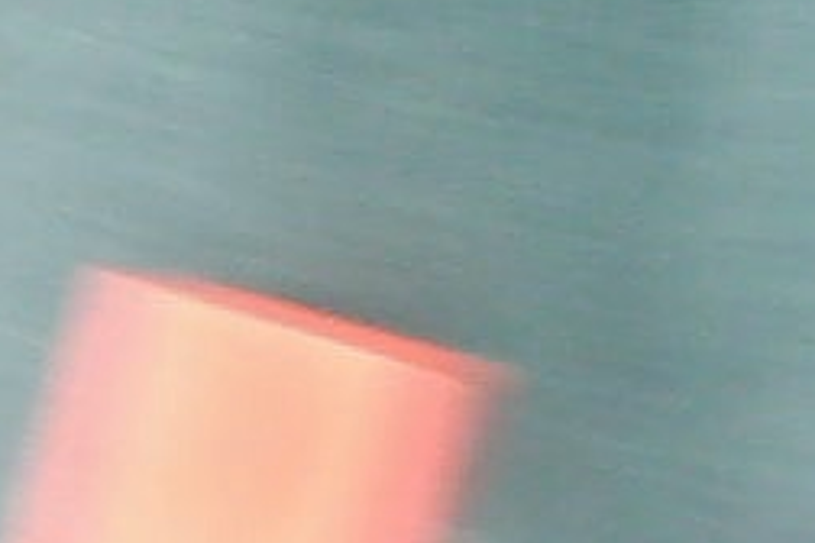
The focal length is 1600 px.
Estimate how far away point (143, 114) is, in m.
0.205
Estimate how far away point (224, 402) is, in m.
0.170
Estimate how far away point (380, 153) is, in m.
0.202
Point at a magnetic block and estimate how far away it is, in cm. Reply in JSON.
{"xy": [250, 463], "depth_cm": 16.9}
